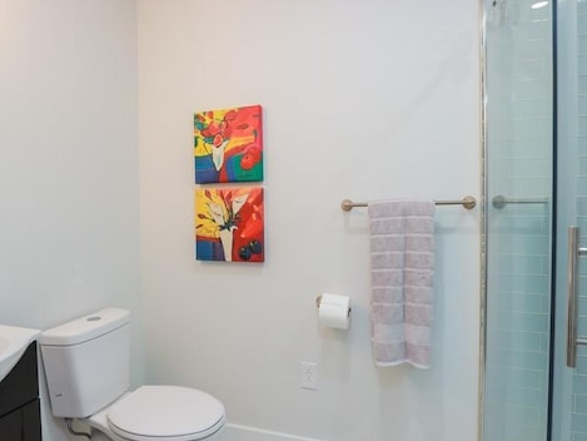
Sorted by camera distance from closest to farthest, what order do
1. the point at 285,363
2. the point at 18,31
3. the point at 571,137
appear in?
the point at 571,137
the point at 18,31
the point at 285,363

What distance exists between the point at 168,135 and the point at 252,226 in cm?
69

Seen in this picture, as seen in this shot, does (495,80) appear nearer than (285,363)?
Yes

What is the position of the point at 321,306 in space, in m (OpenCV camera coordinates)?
(0.12, 0.38, 1.61)

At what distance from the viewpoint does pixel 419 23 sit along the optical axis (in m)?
1.55

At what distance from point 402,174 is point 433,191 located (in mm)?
144

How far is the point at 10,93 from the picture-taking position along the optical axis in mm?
1312

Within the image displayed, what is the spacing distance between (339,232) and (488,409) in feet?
2.93

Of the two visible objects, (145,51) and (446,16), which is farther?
(145,51)

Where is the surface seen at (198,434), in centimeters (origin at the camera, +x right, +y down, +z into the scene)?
(-33, 73, 122)

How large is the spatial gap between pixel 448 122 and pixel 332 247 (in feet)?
2.36

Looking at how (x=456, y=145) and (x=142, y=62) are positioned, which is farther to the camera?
(x=142, y=62)

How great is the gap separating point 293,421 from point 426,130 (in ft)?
4.83

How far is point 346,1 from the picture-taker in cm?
163

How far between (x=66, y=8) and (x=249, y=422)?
6.91ft

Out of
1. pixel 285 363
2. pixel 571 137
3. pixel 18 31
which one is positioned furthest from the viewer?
pixel 285 363

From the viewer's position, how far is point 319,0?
5.46ft

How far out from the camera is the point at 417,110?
1.56 m

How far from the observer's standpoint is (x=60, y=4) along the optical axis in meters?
1.50

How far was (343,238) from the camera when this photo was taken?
1.66 metres

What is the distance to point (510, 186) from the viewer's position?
4.05 ft

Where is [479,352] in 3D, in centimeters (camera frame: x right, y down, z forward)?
(75, 54, 151)

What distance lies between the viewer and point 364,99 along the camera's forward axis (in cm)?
162
